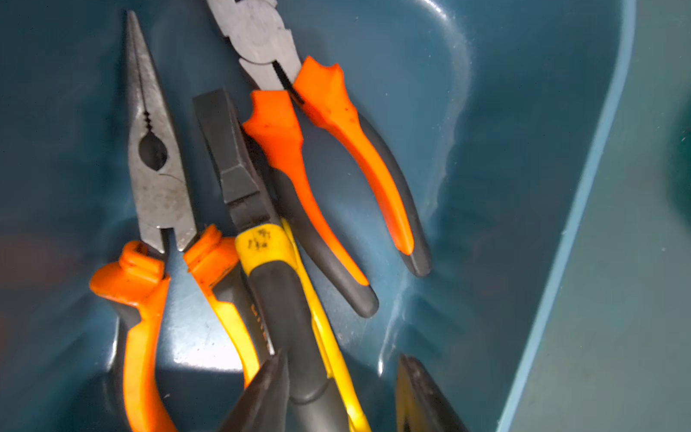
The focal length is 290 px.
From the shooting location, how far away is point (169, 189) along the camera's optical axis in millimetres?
105

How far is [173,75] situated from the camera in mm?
111

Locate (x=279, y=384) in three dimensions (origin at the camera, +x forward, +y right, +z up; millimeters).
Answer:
(85, -19, -45)

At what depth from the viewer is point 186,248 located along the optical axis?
0.111 meters

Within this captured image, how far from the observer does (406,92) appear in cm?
13.9

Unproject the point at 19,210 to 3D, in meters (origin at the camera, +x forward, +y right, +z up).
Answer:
(0.073, -0.083, 0.001)

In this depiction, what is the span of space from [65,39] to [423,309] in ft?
0.533

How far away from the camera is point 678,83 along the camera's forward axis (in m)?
0.200

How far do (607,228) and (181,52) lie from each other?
27.4cm

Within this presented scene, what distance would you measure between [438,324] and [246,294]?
90mm

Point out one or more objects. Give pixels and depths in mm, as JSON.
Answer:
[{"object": "blue box", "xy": [517, 93], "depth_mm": 120}, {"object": "yellow-handled pliers", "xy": [280, 300], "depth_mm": 98}]

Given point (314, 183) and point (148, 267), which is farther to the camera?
point (314, 183)

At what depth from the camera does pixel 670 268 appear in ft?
0.775

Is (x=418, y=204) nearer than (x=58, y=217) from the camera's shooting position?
No

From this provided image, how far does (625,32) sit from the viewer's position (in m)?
0.090

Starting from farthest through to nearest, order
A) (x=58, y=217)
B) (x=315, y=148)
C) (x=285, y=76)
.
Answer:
(x=315, y=148)
(x=285, y=76)
(x=58, y=217)

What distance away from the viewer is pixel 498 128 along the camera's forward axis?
0.413 ft

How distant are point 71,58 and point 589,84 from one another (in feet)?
0.518
